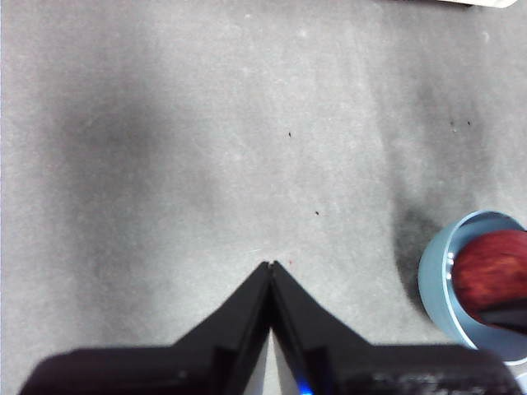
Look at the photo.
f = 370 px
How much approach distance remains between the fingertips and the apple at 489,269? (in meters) approximately 0.14 m
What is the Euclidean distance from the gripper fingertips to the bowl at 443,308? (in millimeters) approximately 211 mm
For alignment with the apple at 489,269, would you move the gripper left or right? right
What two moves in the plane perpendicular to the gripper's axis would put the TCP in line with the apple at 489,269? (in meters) right by 0.16 m; down by 0.08 m
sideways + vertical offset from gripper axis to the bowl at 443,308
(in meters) right by 0.13 m; down by 0.11 m
